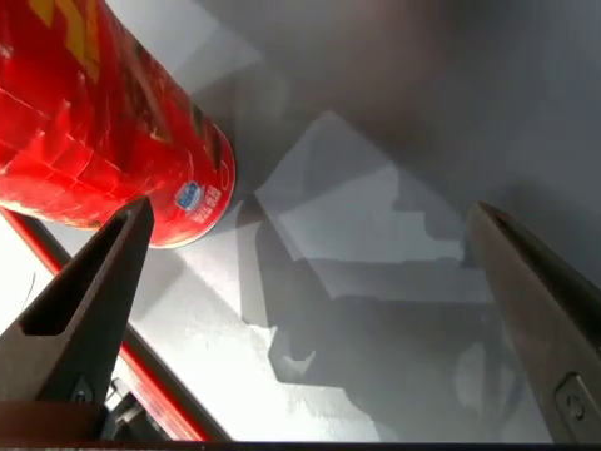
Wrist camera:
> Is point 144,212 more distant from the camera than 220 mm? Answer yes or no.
No
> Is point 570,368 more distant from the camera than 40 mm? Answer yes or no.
Yes
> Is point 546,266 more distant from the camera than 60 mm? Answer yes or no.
Yes
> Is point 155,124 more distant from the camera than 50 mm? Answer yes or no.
Yes
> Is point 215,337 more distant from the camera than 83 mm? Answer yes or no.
Yes
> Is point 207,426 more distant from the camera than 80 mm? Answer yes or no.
Yes
